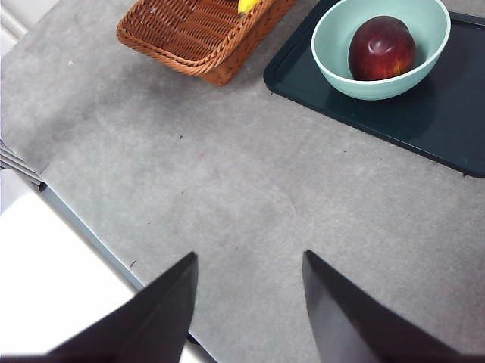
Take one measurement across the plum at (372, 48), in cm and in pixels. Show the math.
Physical span ≈ 5.7 cm
Edge pixels: (349, 48), (414, 48)
Span in the image = 414 − 349 = 65 px
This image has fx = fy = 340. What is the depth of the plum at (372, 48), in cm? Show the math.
Depth = focal length × physical span ÷ span in the image = 340 × 5.7 ÷ 65 = 29.8 cm
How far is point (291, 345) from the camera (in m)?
0.282
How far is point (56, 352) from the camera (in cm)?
6.8
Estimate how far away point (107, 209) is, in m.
0.409
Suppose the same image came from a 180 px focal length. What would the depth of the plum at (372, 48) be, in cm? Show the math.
Depth = focal length × physical span ÷ span in the image = 180 × 5.7 ÷ 65 = 15.8 cm
